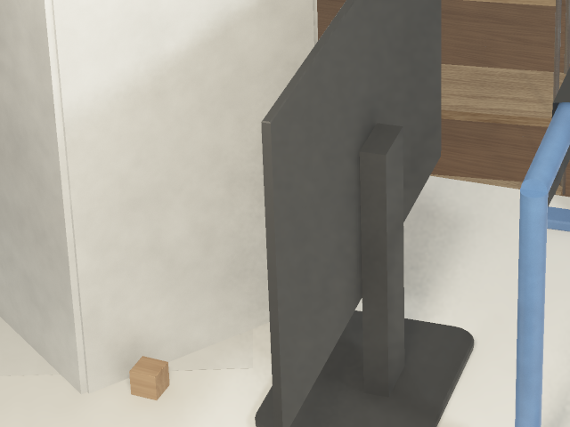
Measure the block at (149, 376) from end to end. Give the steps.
Actual span ≈ 3.8 cm
Edges: (145, 397), (154, 358)
Span in pixels = √((154 − 145)² + (397 − 358)²) = 40 px
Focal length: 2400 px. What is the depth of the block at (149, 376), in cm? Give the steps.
Distance = focal length × actual span ÷ span in pixels = 2400 × 3.8 ÷ 40 = 228.0 cm
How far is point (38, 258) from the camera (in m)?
2.33
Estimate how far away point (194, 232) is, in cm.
234.2
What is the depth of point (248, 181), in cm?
235.2
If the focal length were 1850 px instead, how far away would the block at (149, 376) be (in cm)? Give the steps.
Distance = focal length × actual span ÷ span in pixels = 1850 × 3.8 ÷ 40 = 175.8 cm
